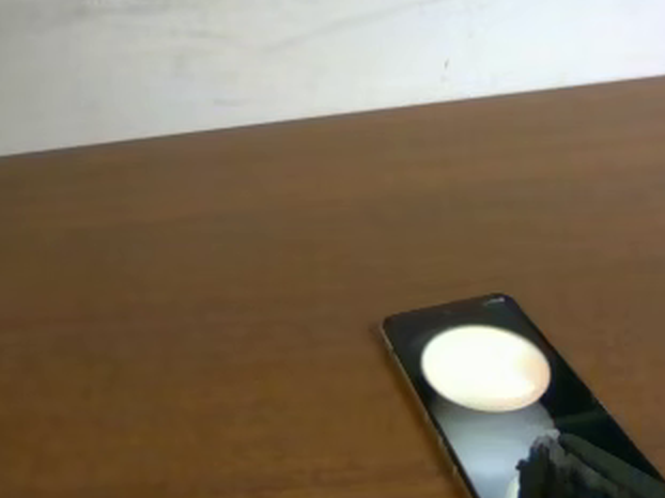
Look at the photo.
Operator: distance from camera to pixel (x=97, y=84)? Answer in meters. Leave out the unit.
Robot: 0.593
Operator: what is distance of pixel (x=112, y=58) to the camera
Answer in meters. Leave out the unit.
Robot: 0.583
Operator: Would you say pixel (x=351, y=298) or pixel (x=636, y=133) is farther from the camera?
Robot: pixel (x=636, y=133)
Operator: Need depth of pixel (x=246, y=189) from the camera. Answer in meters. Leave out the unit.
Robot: 0.521
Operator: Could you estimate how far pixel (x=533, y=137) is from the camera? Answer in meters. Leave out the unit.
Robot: 0.556
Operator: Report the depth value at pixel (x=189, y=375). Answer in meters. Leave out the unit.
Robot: 0.355
